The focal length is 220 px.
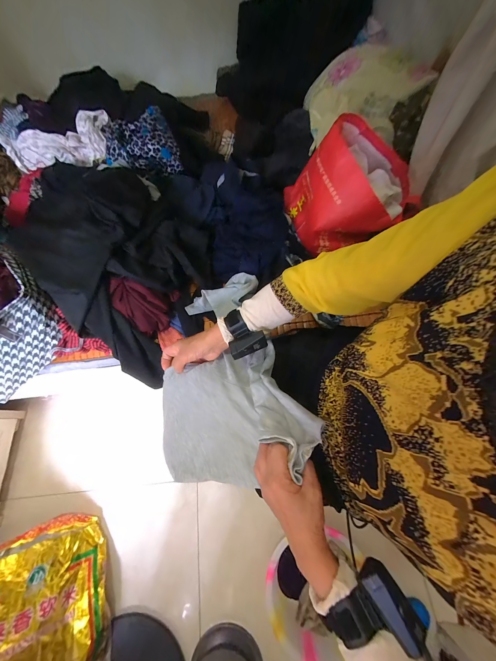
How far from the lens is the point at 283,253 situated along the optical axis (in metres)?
0.668

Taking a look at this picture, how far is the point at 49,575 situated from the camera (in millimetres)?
730

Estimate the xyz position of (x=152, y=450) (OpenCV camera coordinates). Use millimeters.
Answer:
(-423, 531, 973)

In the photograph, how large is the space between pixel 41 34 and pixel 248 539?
2.637m

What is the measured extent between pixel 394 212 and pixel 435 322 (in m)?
0.498

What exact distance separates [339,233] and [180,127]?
0.836m

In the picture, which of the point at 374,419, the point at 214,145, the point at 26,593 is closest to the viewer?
the point at 374,419

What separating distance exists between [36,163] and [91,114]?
0.247 m

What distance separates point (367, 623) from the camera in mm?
249

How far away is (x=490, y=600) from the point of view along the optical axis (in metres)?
0.158

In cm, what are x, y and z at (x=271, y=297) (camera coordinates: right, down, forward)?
(4.3, -6.0, 40.7)

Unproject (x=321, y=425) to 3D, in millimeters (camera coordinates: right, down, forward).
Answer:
(109, 141, 331)

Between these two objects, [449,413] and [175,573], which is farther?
[175,573]

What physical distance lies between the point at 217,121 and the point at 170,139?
61.7cm

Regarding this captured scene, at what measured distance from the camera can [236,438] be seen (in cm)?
42.8

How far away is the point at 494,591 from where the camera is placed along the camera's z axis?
156mm

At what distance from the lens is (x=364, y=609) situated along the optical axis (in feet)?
0.837

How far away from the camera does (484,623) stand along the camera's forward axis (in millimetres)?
167

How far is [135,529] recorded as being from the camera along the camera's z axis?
87.7cm

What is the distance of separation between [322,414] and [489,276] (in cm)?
27.5

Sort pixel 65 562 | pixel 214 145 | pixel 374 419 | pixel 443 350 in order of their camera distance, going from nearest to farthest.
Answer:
pixel 443 350 → pixel 374 419 → pixel 65 562 → pixel 214 145

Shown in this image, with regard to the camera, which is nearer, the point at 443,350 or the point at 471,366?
the point at 471,366

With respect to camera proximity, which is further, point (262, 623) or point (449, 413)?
point (262, 623)
